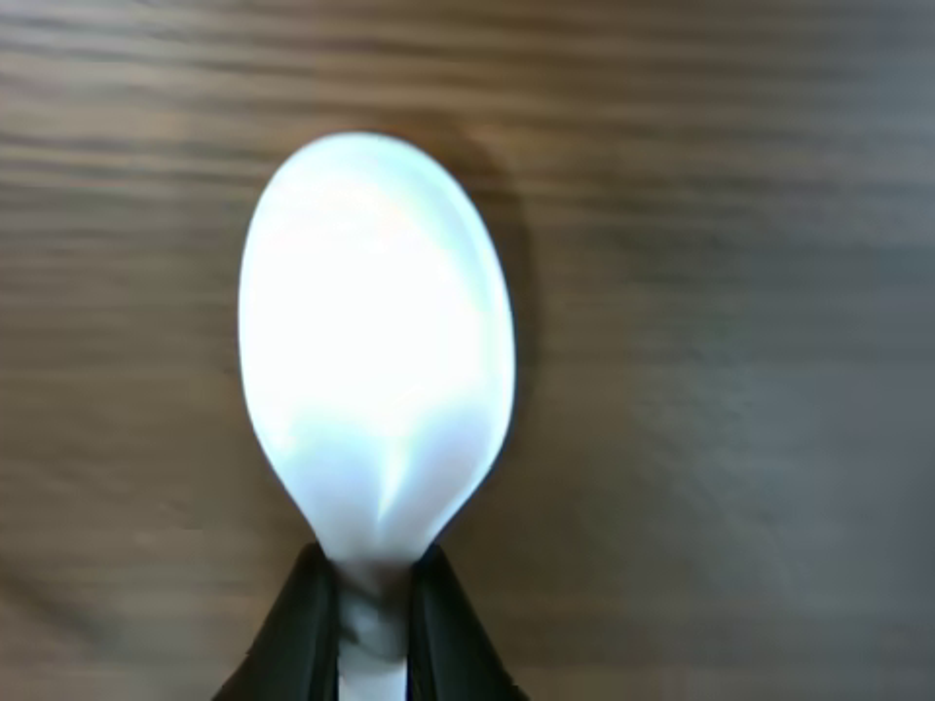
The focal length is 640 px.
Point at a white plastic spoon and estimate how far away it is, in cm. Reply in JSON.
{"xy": [374, 312], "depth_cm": 7.2}
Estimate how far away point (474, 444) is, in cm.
8.2
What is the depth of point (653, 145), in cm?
7.2
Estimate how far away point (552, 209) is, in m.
0.076
